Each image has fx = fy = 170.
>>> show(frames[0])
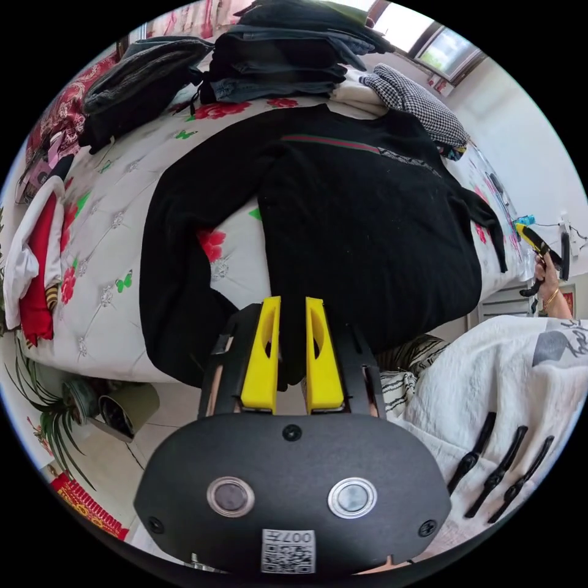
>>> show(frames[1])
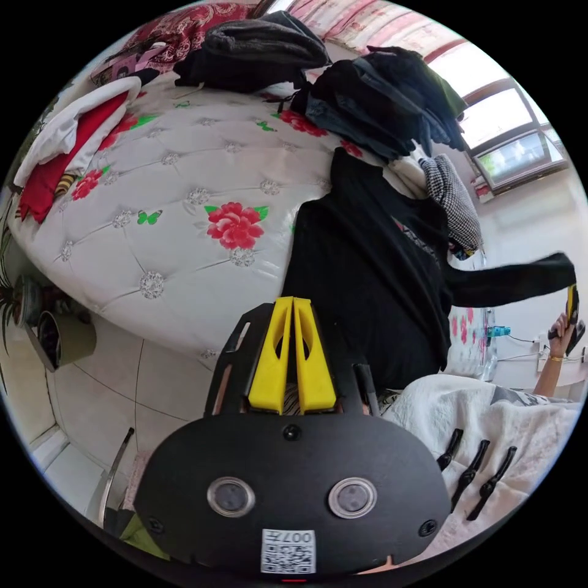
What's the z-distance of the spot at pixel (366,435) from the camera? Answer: 4.4 cm
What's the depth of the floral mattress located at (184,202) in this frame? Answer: 19.5 cm
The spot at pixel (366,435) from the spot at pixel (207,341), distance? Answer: 19.8 cm
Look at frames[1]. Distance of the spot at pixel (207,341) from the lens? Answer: 19.1 cm
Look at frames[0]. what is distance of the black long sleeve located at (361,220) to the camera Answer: 22.8 cm
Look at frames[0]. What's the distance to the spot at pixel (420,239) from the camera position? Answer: 24.5 cm
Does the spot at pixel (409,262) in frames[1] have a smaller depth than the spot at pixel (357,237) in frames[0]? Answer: No
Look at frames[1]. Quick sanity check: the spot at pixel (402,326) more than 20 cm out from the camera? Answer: Yes
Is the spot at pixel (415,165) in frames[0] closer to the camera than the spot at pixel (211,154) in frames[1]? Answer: No
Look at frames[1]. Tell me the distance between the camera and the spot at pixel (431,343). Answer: 35.3 cm
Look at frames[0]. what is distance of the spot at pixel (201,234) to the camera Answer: 20.4 cm
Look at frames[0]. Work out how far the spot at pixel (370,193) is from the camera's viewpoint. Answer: 23.7 cm
